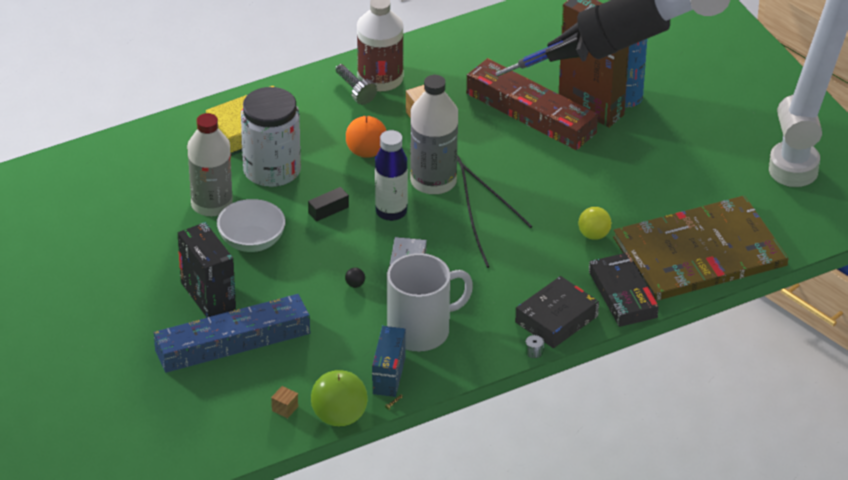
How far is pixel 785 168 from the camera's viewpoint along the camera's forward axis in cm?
415.8

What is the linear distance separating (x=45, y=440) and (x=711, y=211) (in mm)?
1005

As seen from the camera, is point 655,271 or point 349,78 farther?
point 349,78

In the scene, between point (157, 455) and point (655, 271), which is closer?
point (157, 455)

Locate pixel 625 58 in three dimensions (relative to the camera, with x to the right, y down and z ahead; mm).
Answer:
(293, -264, 4212)

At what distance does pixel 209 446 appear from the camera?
3.79 m

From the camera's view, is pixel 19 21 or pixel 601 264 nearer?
pixel 601 264

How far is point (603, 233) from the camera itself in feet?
13.35

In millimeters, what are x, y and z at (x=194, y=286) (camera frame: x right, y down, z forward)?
(-314, 64, 3971)

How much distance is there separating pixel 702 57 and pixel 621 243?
449 mm

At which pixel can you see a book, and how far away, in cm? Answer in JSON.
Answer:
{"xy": [701, 247], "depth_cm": 406.1}

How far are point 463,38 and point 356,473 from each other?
83.4cm

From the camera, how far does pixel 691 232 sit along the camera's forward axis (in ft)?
13.40

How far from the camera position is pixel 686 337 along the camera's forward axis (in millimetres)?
5091

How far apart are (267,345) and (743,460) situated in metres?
1.23

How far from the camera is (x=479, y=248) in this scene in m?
4.07

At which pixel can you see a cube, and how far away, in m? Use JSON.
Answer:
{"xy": [284, 402], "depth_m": 3.819}

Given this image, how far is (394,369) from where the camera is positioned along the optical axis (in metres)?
3.83

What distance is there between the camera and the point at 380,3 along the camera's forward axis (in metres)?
4.26
